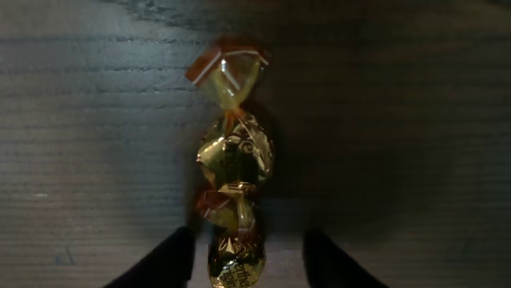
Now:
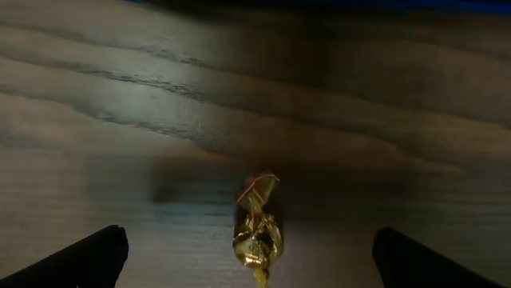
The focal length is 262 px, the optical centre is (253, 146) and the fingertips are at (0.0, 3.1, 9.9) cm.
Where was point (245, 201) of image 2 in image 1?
[209, 87]
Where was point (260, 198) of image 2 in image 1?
[236, 88]
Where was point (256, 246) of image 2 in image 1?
[231, 160]
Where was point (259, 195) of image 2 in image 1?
[234, 82]
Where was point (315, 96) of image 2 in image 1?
out of view
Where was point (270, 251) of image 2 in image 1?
[254, 170]
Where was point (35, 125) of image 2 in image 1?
out of view
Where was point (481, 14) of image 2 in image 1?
out of view
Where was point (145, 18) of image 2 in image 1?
out of view
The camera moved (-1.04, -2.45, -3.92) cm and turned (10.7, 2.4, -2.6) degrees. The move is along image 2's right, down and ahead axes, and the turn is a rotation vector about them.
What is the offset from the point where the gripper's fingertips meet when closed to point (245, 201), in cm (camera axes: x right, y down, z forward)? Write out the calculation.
In image 1: (209, 87)
Lens distortion: small
Corrected for the turn = (209, 87) rotated by (-10.7, -2.4, 2.6) degrees = (200, 134)
Shift in y = 134 − 201 = -67 px
Pixels from centre = 134 − 146 = -12 px
Depth = (focal length × move down − pixels from centre × move ahead) / shift = (262 × (-2.45) − (-12) × (-3.92)) / (-67) = (-641.9 − 47.04) / (-67) = -688.94 / (-67) = 10.3 cm
Right of the camera = (x − centre x) × depth / focal length = (245 − 253) × 10.3 / 262 = -0.3 cm
Down from the camera = (y − centre y) × depth / focal length = (201 − 146) × 10.3 / 262 = 2.2 cm
Offset = (right, down, depth) − fingertips = (-0.3, 2.2, 10.3) − (0.0, 3.1, 9.9) = (-0.3, -0.9, 0.4) cm
Between the fingers? maybe
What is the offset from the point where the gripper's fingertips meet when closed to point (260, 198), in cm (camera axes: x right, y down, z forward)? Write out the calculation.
In image 1: (236, 88)
Lens distortion: small
Corrected for the turn = (236, 88) rotated by (-10.7, -2.4, 2.6) degrees = (227, 137)
Shift in y = 137 − 198 = -61 px
Pixels from centre = 137 − 146 = -9 px
Depth = (focal length × move down − pixels from centre × move ahead) / shift = (262 × (-2.45) − (-9) × (-3.92)) / (-61) = (-641.9 − 35.28) / (-61) = -677.18 / (-61) = 11.1 cm
Right of the camera = (x − centre x) × depth / focal length = (260 − 253) × 11.1 / 262 = 0.3 cm
Down from the camera = (y − centre y) × depth / focal length = (198 − 146) × 11.1 / 262 = 2.2 cm
Offset = (right, down, depth) − fingertips = (0.3, 2.2, 11.1) − (0.0, 3.1, 9.9) = (0.3, -0.9, 1.2) cm
Between the fingers? maybe
